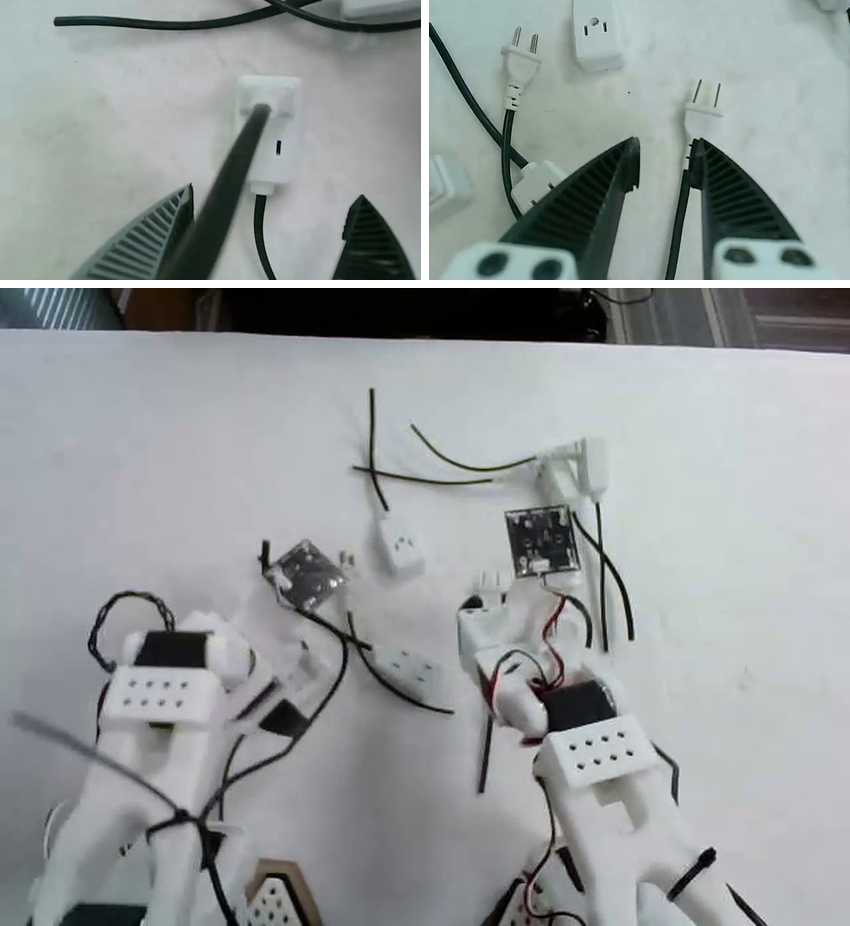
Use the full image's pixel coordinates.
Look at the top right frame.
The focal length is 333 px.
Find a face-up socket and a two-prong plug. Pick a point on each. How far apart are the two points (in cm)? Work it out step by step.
Face-up socket: at (597, 31), depth ≈ 20.6 cm
Two-prong plug: at (705, 111), depth ≈ 20.1 cm
Difference across the image ≈ 8.2 cm
Depth difference = 20.6 - 20.1 = 0.5 cm
Total distance = √(difference across the image² + depth difference²) = √(8.2² + 0.5²) = 8.2 cm
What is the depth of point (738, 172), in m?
0.11
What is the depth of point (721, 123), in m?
0.20
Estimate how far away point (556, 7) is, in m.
0.24
